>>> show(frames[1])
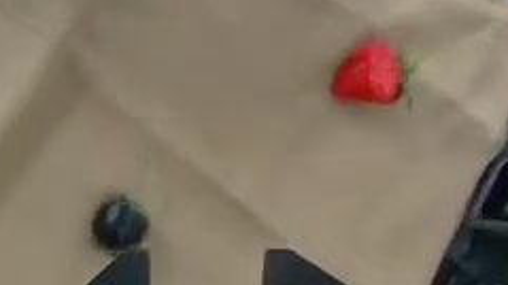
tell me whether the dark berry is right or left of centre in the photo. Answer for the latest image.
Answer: Left.
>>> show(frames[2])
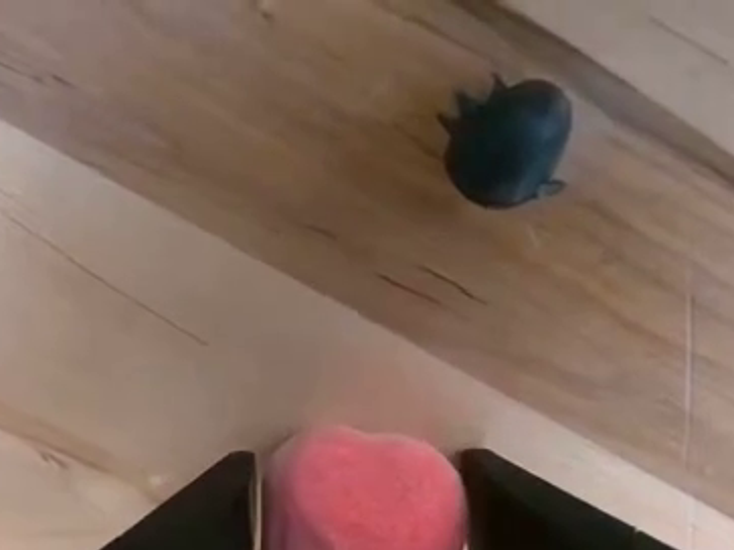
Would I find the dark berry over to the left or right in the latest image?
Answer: Right.
